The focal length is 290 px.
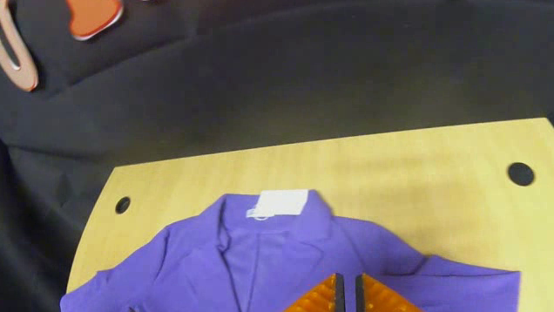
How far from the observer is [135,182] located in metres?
0.64

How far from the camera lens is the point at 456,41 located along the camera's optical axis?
0.28 metres

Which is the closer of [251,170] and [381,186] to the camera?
[381,186]

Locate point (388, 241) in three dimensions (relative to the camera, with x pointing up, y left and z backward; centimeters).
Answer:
(-13.4, -14.8, -34.2)

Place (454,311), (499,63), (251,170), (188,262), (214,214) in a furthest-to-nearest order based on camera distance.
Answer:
1. (251,170)
2. (214,214)
3. (188,262)
4. (499,63)
5. (454,311)

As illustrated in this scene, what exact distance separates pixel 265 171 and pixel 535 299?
1.680ft

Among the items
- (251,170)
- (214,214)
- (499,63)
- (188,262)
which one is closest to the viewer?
(499,63)

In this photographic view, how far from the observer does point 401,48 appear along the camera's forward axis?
30.6 centimetres

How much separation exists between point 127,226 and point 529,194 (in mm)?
774

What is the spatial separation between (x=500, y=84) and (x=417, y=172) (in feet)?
0.73

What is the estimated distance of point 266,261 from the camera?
389mm

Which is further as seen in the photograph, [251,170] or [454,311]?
[251,170]

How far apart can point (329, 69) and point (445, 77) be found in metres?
0.17

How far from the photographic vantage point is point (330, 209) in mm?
426

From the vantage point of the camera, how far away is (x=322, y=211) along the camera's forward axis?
40.6cm

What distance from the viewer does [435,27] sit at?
0.26 metres

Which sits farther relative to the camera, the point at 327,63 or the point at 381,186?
the point at 381,186

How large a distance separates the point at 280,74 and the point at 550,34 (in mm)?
399

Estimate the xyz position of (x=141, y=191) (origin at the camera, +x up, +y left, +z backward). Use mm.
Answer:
(-90, 329, -610)

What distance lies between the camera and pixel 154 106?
0.46m

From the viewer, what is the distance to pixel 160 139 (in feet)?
1.83

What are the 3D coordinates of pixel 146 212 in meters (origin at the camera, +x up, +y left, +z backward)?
(-0.133, 0.290, -0.553)

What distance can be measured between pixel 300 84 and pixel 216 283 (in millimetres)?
352
